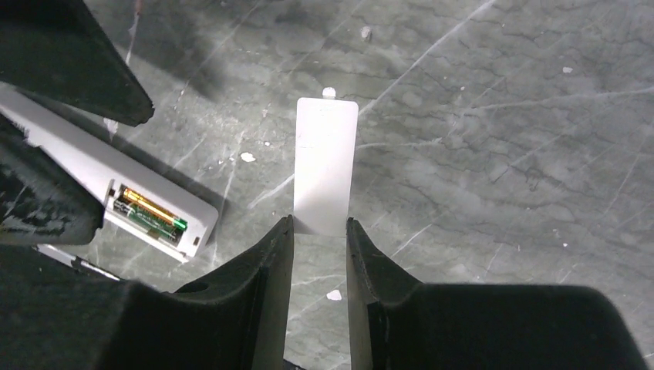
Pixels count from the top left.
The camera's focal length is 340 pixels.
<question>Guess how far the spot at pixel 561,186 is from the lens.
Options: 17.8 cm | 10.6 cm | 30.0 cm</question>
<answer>17.8 cm</answer>
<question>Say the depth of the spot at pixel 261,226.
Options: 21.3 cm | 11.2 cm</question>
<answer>21.3 cm</answer>
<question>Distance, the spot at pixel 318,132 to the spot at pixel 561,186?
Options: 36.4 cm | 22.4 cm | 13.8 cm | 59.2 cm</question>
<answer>13.8 cm</answer>
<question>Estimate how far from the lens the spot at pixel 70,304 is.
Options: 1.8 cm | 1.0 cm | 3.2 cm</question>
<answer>3.2 cm</answer>
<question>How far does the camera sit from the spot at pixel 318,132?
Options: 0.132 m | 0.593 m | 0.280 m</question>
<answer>0.132 m</answer>
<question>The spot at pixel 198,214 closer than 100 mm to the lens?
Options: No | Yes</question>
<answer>No</answer>
